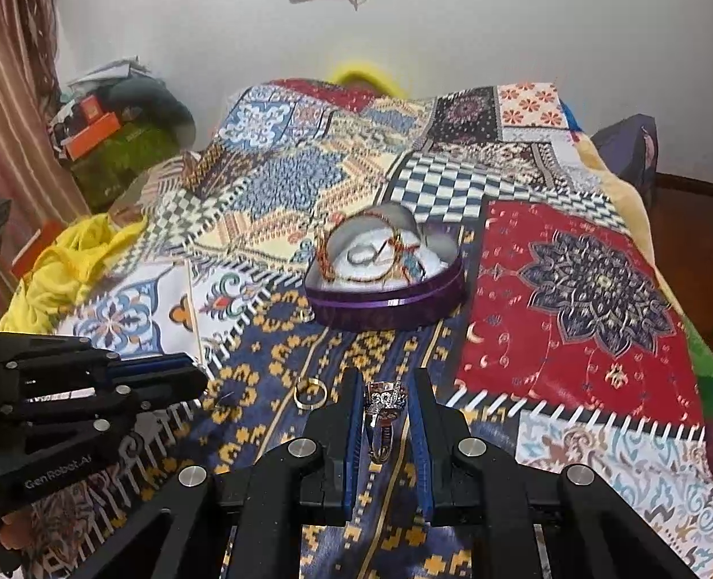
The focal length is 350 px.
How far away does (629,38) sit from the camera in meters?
0.779

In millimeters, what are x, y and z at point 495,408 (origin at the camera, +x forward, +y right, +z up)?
(149, 64, -55)

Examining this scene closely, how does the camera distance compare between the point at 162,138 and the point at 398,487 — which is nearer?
the point at 398,487

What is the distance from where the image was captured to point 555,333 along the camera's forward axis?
0.179m

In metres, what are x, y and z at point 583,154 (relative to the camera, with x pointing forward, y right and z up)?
(0.467, 0.370, 0.225)

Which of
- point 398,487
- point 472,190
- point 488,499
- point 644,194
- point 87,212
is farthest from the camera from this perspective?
point 87,212

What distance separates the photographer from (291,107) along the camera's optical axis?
2.007 ft

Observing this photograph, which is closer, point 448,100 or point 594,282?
point 594,282

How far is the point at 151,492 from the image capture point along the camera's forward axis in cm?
14.9

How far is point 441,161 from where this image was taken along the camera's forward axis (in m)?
0.361

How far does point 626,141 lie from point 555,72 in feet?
1.246

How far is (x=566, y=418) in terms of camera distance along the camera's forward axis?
0.448 ft

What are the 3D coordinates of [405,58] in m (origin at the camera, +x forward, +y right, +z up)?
(1.156, 0.177, 0.901)

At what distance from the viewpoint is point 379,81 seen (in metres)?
1.255

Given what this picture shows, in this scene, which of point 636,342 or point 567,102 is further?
point 567,102

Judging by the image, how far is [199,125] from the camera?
1.560 metres

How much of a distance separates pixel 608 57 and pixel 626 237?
1.272 meters

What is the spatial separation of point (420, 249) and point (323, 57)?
1363mm

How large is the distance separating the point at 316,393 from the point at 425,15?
1.377 meters

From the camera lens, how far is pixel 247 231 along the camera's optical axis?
1.051ft

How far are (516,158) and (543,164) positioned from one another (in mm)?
48

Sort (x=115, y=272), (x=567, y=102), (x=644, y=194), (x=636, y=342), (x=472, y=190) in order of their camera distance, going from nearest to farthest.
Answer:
(x=636, y=342) → (x=472, y=190) → (x=115, y=272) → (x=644, y=194) → (x=567, y=102)

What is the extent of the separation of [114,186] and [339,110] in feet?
4.453
